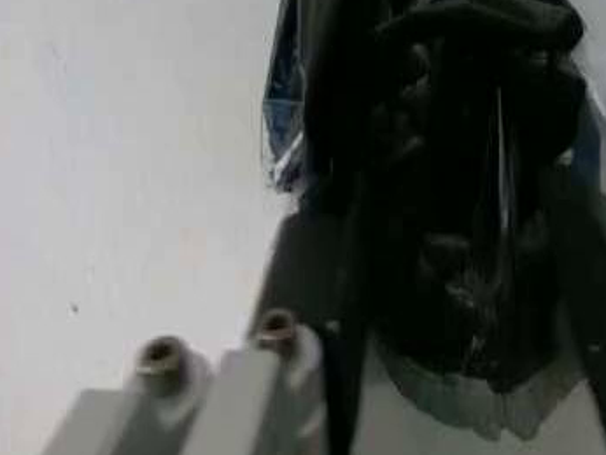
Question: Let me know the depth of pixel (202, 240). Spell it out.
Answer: Seven inches

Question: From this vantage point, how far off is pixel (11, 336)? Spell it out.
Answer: Nine inches

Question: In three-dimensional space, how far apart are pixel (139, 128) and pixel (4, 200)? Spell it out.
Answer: Two inches

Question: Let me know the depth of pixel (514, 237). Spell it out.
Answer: Five inches

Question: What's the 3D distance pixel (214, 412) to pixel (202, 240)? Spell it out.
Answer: Four inches

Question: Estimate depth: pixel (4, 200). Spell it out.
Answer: Eight inches

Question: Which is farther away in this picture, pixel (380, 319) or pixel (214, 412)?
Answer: Pixel (380, 319)

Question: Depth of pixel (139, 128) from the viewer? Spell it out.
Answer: Seven inches

